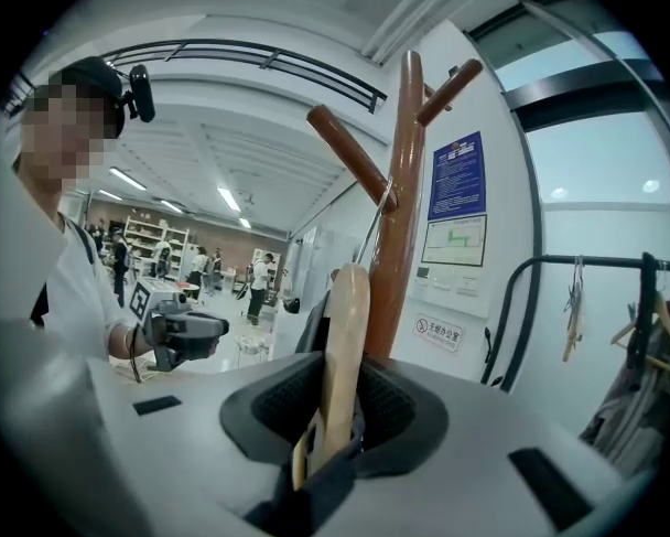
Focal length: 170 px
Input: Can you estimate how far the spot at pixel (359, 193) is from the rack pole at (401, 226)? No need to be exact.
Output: approx. 174 cm
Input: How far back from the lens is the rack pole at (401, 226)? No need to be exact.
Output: approx. 12 cm
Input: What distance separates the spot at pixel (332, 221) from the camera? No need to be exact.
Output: approx. 229 cm
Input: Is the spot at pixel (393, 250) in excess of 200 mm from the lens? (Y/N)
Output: N
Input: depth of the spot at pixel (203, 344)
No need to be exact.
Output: approx. 24 cm
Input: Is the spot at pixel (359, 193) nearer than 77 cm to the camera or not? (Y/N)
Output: N
